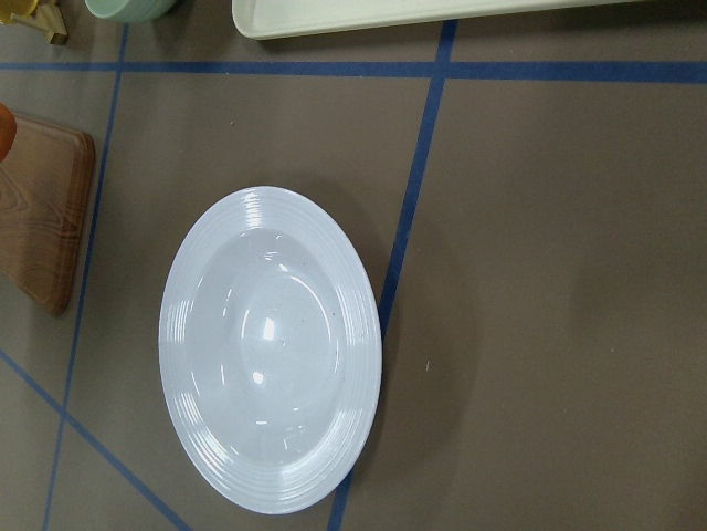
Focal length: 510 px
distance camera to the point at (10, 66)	751 mm.
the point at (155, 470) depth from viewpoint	483 mm.
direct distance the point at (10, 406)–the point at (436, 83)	714 mm.
